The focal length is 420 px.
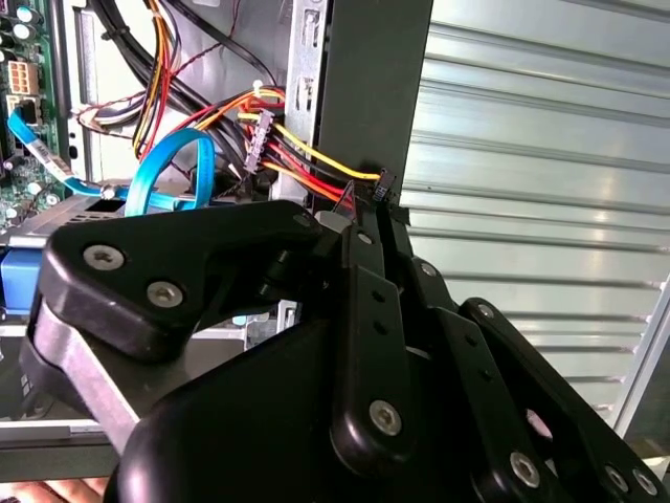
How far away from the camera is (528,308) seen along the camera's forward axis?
16.58 inches

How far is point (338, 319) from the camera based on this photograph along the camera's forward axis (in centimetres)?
8.8

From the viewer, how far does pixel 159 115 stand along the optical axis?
0.24m

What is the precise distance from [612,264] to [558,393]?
1.312 ft

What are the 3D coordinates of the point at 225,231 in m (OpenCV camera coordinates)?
(-0.025, -0.004, 0.095)

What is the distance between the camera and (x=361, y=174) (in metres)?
0.16

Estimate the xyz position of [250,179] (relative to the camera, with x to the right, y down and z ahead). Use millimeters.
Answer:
(-52, -44, 259)

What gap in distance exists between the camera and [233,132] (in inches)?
9.74

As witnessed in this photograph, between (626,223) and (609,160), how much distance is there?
2.81 inches

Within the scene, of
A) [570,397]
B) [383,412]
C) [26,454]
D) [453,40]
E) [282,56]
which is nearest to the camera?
[383,412]

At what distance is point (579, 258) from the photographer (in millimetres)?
412

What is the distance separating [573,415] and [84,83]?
32.8 centimetres

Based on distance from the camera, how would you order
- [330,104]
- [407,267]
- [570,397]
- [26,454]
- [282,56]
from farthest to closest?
[282,56] > [26,454] > [330,104] > [407,267] > [570,397]

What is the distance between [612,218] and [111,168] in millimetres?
450

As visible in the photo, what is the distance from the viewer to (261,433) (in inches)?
2.42

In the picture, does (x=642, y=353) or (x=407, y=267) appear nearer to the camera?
(x=407, y=267)

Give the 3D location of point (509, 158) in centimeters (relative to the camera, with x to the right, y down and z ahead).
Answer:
(15.5, -8.0, 36.3)

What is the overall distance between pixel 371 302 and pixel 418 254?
295 mm

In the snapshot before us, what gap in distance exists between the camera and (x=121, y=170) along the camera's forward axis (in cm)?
30.1

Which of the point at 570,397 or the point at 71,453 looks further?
the point at 71,453

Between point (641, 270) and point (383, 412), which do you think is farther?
point (641, 270)

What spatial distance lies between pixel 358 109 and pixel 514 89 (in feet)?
0.82

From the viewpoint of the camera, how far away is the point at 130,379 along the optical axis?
0.214ft
